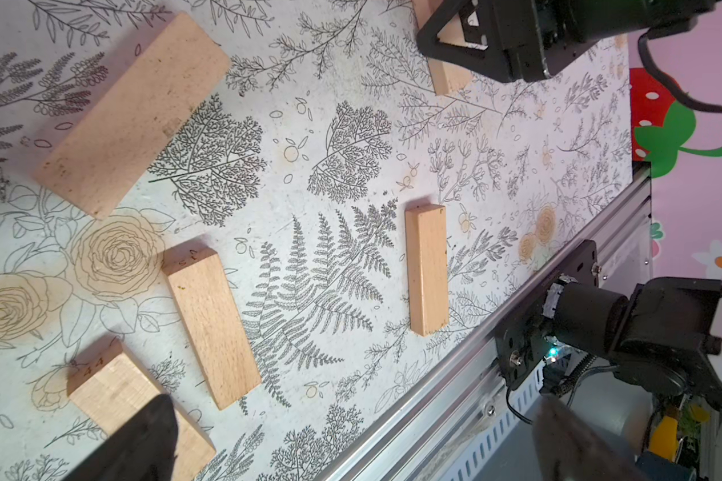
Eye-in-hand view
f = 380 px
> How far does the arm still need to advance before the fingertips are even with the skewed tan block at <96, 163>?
about 82mm
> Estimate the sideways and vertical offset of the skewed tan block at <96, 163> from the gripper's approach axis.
left: 106mm / up: 28mm
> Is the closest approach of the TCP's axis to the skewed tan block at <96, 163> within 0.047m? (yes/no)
no
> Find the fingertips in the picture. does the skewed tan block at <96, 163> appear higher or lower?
higher
